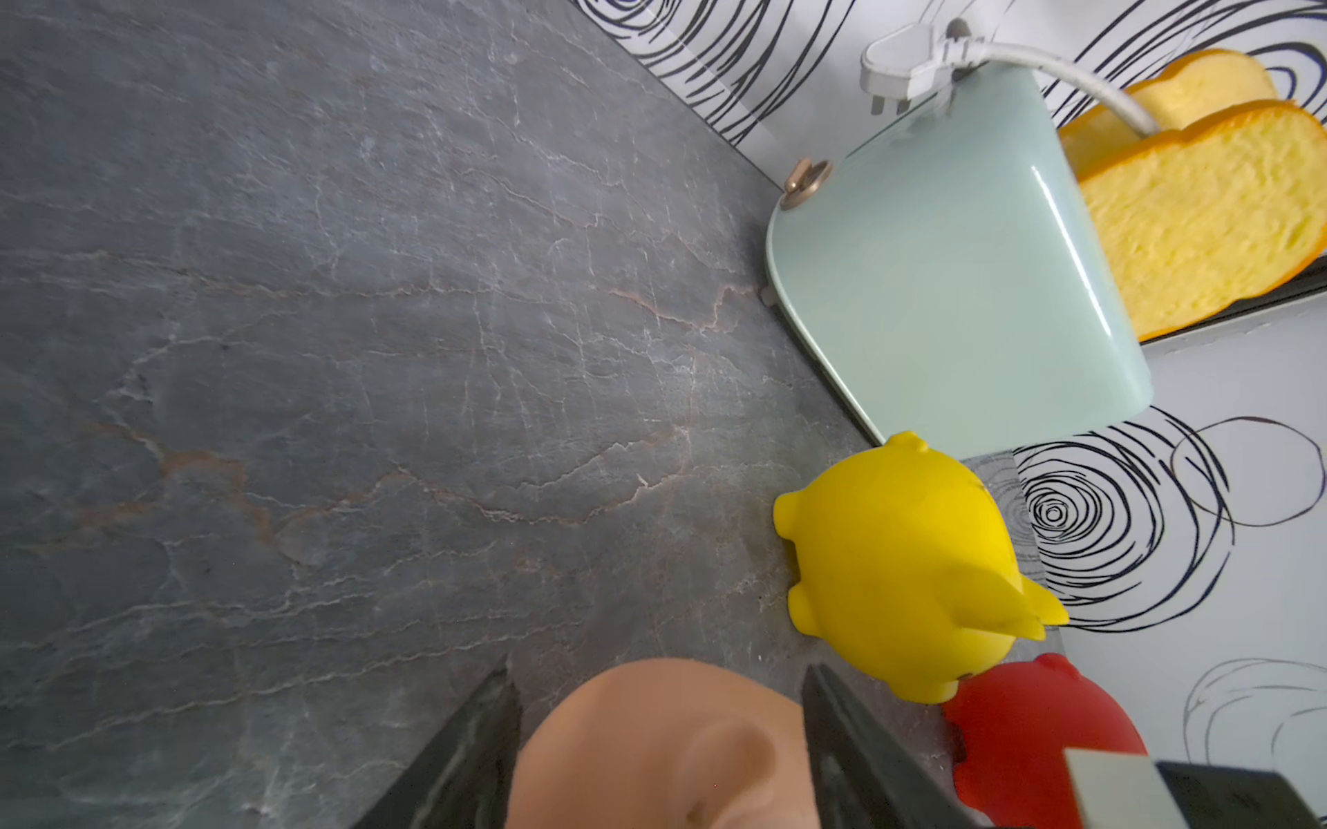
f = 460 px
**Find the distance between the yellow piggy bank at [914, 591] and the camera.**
208 mm

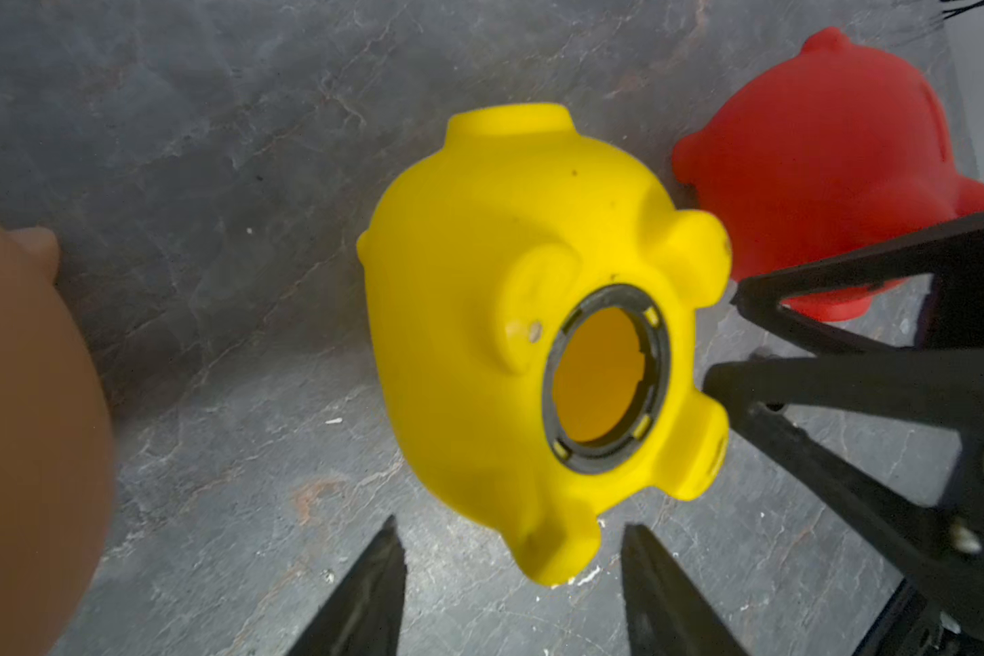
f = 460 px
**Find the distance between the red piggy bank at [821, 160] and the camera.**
190 mm

